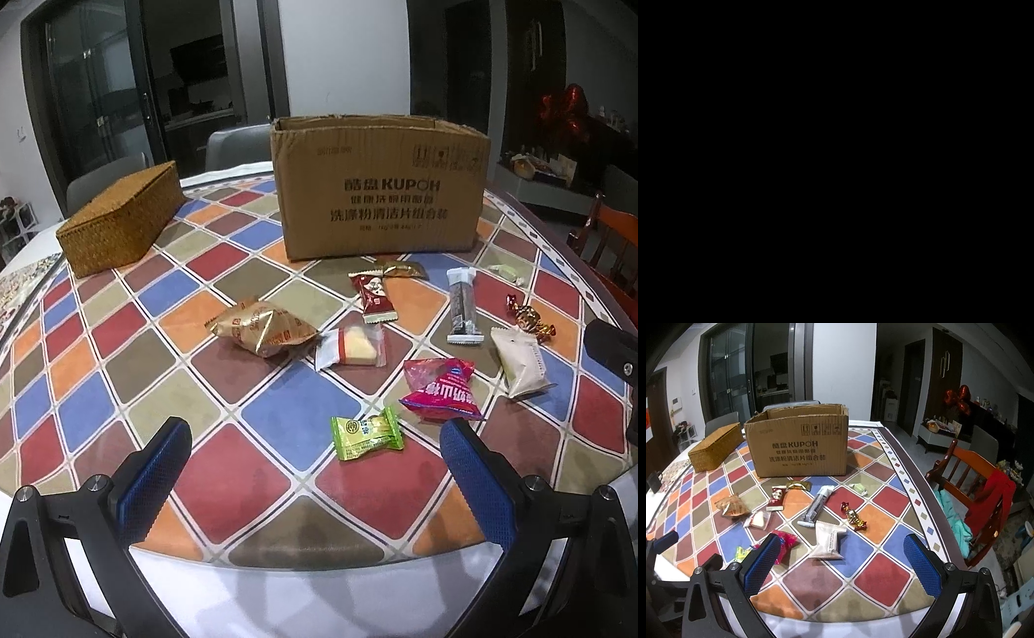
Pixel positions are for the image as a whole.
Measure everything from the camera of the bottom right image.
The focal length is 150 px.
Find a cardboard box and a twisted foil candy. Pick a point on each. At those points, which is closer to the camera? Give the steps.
Cardboard box: at (798, 444), depth ≈ 29.5 cm
Twisted foil candy: at (852, 516), depth ≈ 25.3 cm
Comparison: 25.3 < 29.5
Closer to the camera: twisted foil candy
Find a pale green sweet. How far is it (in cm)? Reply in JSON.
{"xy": [859, 488], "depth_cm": 32.0}
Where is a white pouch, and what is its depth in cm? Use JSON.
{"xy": [828, 541], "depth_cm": 20.5}
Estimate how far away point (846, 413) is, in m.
0.27
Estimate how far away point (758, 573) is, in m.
0.07
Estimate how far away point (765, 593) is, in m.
0.16
